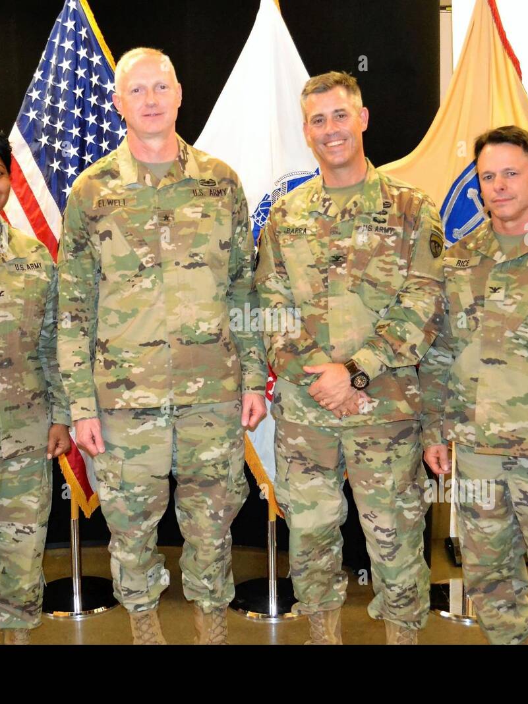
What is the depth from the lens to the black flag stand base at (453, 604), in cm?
335.9
